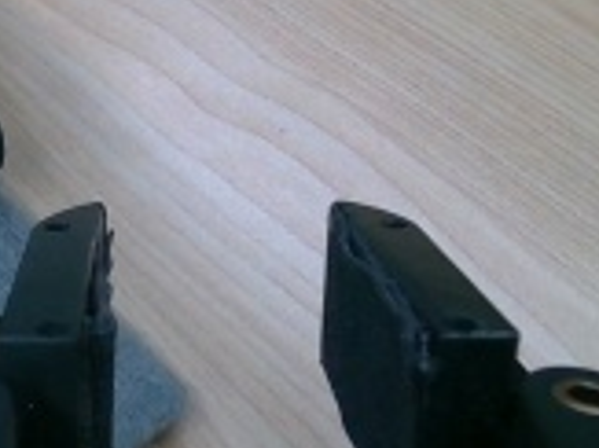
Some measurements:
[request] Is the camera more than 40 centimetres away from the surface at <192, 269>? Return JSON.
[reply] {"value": false}
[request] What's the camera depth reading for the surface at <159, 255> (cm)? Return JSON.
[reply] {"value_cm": 22.2}
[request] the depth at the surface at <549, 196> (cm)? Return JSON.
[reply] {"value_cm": 24.0}
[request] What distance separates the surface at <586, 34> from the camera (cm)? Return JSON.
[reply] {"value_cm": 27.0}
